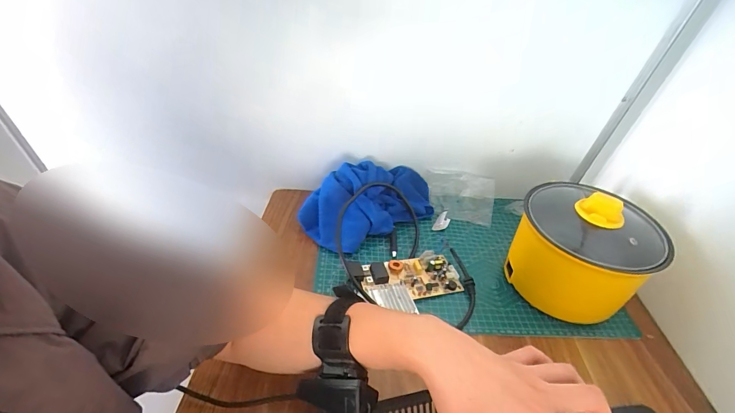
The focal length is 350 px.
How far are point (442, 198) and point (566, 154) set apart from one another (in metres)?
0.237

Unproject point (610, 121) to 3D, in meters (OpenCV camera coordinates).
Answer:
(0.403, -0.140, 0.579)

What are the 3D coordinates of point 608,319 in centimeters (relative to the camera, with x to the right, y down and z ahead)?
(33.5, 15.7, 48.5)

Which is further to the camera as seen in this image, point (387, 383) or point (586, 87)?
point (586, 87)

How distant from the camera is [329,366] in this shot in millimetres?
320

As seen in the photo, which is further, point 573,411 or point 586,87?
point 586,87

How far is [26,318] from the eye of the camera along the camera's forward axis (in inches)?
7.35

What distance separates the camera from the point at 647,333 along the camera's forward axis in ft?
1.581

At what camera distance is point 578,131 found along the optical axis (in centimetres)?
60.3

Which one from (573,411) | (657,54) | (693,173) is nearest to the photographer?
(573,411)

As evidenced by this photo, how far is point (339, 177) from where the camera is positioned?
0.571 metres

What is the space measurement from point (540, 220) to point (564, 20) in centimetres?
26.1

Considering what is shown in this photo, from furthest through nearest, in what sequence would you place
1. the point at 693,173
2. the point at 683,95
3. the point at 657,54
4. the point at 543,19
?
1. the point at 693,173
2. the point at 683,95
3. the point at 657,54
4. the point at 543,19

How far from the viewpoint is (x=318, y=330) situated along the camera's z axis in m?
0.319

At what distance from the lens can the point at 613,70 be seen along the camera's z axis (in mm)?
507

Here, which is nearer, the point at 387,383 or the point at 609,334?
the point at 387,383

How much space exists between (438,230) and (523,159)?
214mm

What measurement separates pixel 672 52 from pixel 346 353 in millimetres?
604

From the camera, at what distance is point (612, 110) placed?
0.567m

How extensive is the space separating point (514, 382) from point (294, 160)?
53.8cm

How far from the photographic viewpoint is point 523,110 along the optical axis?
21.77 inches

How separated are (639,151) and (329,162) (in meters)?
0.565

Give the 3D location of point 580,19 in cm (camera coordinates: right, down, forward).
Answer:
(24.7, -21.6, 40.4)
